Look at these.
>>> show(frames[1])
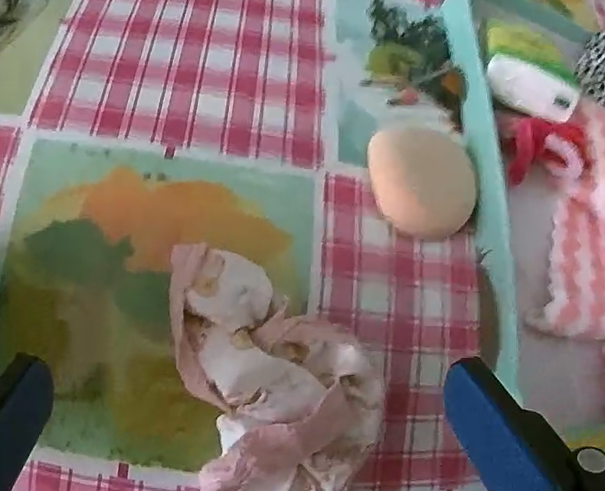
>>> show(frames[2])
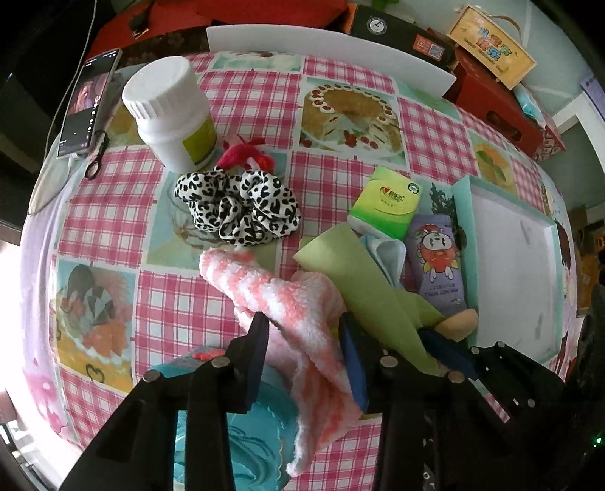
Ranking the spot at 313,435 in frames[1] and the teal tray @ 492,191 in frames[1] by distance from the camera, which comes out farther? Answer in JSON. {"value": "teal tray @ 492,191 in frames[1]"}
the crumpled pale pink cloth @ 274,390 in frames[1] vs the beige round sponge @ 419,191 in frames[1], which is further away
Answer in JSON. {"value": "beige round sponge"}
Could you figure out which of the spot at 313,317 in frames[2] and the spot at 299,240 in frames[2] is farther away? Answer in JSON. {"value": "spot at 299,240 in frames[2]"}
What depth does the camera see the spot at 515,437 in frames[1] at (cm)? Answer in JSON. {"value_cm": 7.9}
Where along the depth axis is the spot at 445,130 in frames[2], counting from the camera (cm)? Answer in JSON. {"value_cm": 23.3}
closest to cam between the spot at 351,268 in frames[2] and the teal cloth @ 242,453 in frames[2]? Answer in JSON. {"value": "teal cloth @ 242,453 in frames[2]"}
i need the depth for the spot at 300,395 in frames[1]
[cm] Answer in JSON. {"value_cm": 12.8}
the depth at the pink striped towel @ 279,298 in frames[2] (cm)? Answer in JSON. {"value_cm": 10.1}
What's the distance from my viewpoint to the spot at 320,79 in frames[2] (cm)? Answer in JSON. {"value_cm": 21.7}
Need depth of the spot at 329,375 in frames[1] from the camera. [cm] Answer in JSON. {"value_cm": 14.1}
